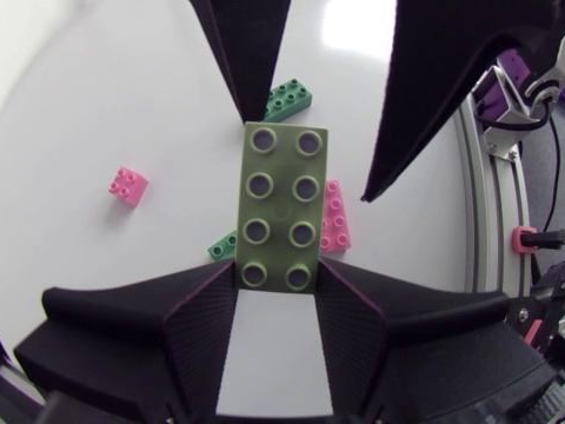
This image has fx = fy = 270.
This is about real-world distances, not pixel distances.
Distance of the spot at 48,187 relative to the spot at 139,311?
14.5 inches
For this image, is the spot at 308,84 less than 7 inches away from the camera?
No
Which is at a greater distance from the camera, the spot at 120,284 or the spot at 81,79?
The spot at 81,79
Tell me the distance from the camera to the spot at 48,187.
10.3 inches
